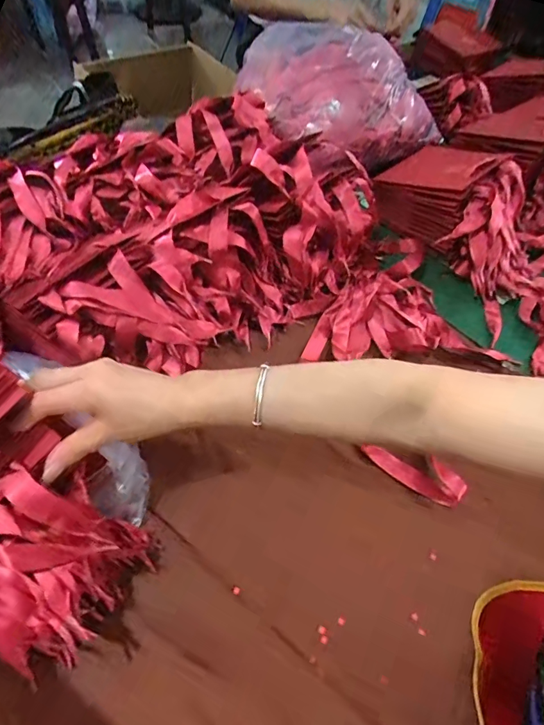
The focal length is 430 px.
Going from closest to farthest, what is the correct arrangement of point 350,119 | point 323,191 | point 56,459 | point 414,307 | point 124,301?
point 56,459, point 124,301, point 323,191, point 414,307, point 350,119

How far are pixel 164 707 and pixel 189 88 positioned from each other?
169.3 centimetres

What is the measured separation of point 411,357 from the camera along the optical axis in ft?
1.70

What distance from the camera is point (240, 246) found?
1.581 ft

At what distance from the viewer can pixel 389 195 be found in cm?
61.5

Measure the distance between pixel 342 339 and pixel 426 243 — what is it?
0.21m

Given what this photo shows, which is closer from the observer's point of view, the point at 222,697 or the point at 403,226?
the point at 222,697

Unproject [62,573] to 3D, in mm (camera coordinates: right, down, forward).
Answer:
(-151, 152, 309)

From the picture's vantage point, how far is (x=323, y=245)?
55.1 centimetres

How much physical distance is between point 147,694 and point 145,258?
1.232 feet

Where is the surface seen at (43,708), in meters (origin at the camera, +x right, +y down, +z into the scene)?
(-0.167, 0.252, 0.313)

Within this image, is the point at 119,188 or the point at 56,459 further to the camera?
the point at 119,188

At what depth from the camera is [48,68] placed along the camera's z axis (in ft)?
7.22

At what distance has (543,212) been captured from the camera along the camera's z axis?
2.123 feet

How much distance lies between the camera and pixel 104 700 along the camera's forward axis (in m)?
0.32

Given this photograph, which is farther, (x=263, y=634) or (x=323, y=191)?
(x=323, y=191)

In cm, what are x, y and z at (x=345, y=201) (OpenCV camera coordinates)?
(9.1, -19.9, 53.1)

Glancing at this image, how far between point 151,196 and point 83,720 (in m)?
0.53

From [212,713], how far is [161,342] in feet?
1.05

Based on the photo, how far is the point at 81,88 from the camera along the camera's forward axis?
3.116 ft

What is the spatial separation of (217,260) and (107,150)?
0.32 meters

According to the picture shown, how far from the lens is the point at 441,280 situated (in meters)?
0.62

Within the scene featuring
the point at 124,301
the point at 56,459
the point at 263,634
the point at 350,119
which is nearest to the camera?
the point at 56,459
